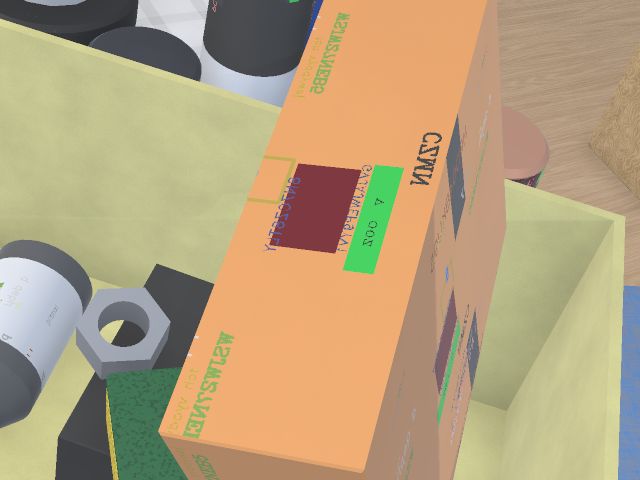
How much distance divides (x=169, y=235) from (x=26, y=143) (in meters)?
0.096

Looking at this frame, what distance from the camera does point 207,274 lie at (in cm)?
64.1

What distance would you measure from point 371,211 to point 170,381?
0.594ft

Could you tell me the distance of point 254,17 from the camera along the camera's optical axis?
750 millimetres

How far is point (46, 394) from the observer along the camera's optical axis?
60.1 centimetres

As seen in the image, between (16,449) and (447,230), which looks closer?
(447,230)

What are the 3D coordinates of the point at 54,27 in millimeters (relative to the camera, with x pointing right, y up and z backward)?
(-195, 156, -787)

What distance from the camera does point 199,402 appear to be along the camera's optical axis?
30.9 centimetres

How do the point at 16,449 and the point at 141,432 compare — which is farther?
the point at 16,449

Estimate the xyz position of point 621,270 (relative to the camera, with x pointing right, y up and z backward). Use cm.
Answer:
(14.6, -1.5, -52.0)

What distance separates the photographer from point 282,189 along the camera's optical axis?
35.1 cm

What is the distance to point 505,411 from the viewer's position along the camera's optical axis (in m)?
0.661

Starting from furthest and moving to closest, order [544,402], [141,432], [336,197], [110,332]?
[110,332]
[544,402]
[141,432]
[336,197]

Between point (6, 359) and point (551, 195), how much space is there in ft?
0.951

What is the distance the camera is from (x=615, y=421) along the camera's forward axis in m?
0.452

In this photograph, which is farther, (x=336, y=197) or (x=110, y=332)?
(x=110, y=332)

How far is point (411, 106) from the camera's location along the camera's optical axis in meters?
0.364

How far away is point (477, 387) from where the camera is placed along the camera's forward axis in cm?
65.3

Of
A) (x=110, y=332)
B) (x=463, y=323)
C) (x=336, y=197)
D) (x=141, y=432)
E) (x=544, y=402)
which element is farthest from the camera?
(x=110, y=332)

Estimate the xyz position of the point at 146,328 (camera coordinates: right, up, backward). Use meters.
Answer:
(-0.085, -0.043, -0.526)

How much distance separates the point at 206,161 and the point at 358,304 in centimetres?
27.9

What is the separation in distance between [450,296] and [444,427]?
0.057 meters

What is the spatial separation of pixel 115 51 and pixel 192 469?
1.689 ft
